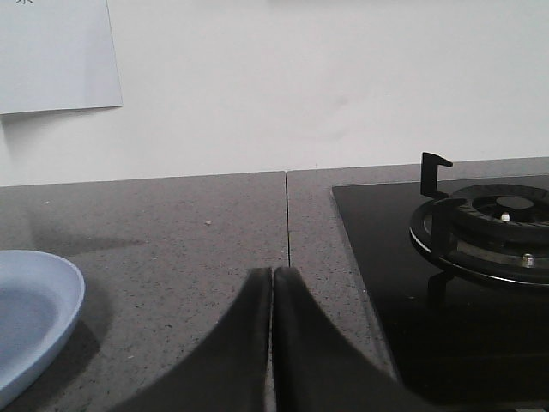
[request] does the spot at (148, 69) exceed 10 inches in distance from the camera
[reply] Yep.
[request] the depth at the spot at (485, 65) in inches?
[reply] 23.8
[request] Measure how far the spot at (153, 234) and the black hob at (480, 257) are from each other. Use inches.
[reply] 12.3
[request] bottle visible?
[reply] Nope.
